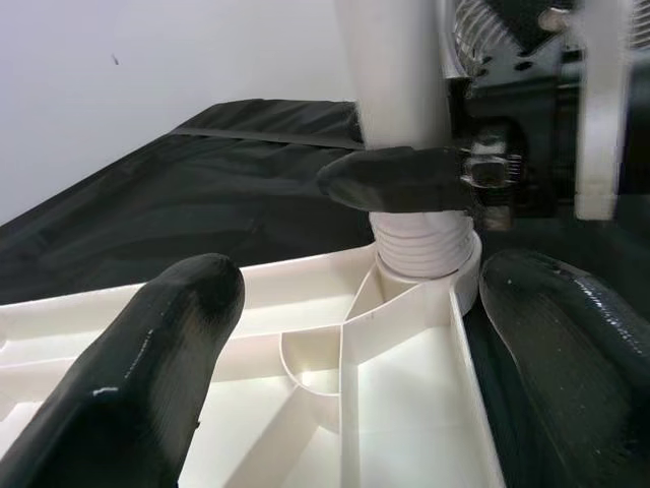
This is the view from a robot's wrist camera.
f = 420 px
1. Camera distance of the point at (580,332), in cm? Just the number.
6.6
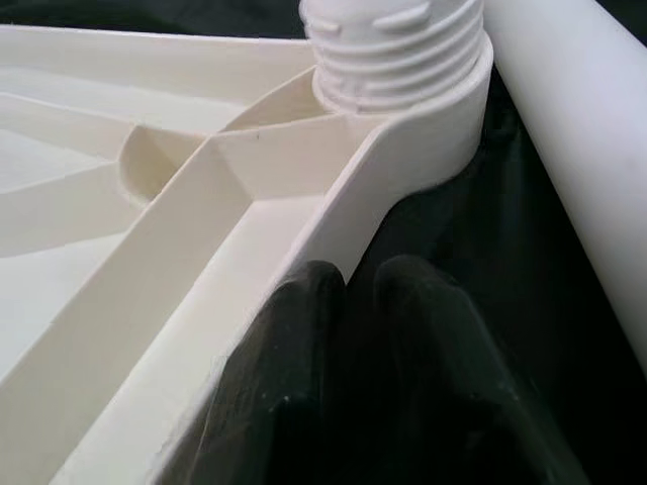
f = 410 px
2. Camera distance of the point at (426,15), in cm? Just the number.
10.2
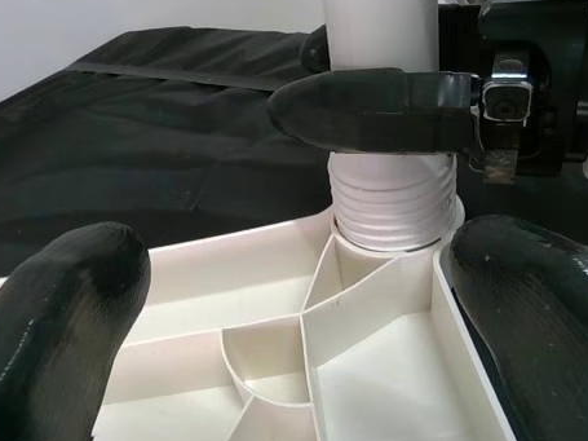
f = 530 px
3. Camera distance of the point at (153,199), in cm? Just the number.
31.9
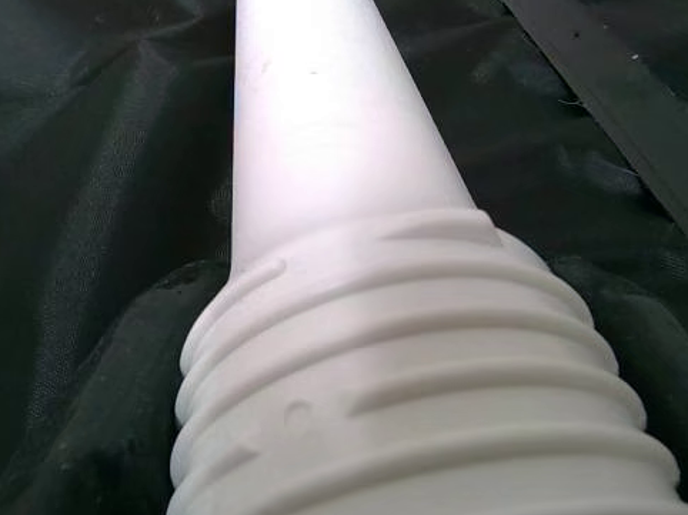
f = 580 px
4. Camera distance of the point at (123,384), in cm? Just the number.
6.3
